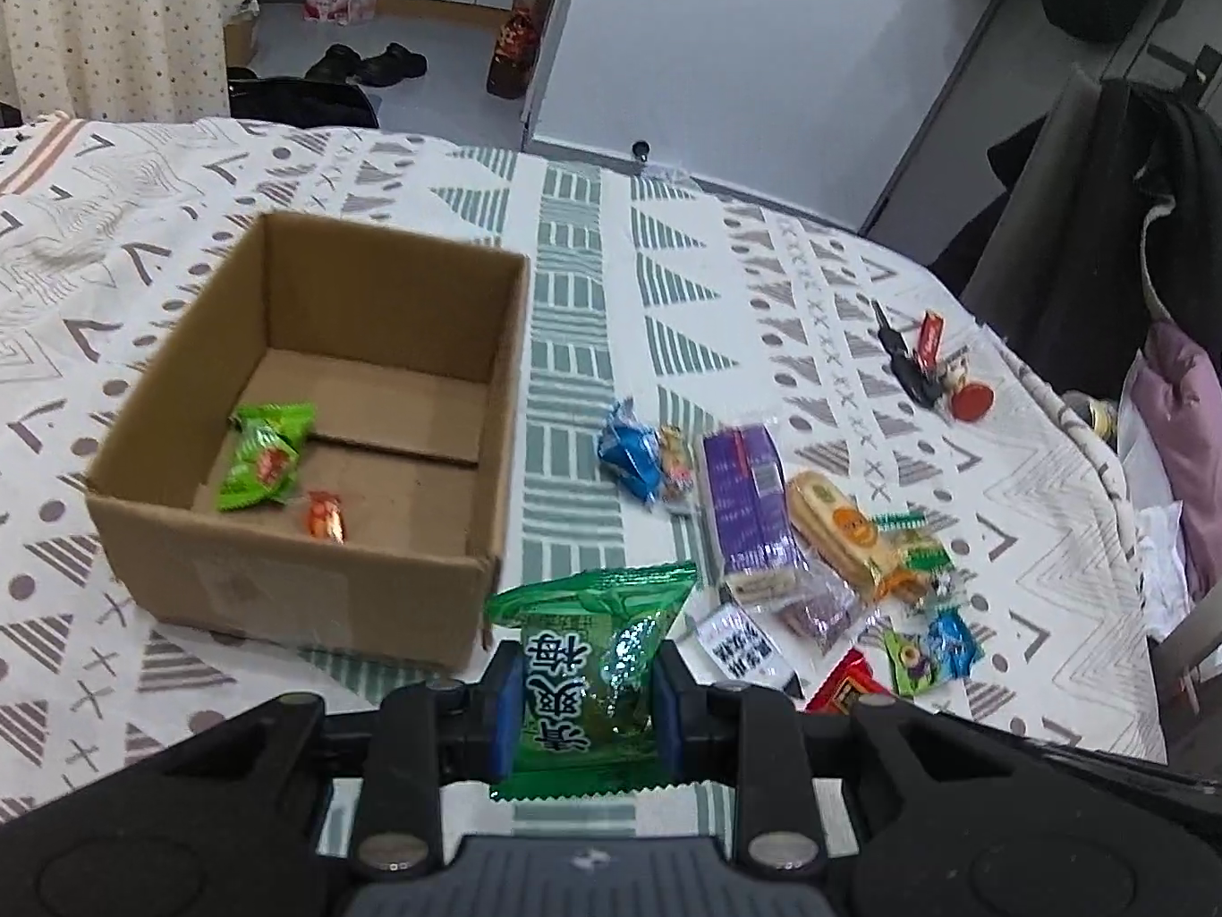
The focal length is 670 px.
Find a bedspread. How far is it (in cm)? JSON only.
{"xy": [62, 329], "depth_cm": 34.2}
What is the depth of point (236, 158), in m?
0.51
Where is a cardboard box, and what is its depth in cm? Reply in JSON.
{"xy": [303, 589], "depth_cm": 22.2}
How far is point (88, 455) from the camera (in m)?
0.30
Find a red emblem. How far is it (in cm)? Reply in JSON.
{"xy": [267, 459], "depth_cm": 30.7}
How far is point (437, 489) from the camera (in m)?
0.35
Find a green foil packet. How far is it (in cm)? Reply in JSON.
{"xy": [594, 660], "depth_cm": 13.9}
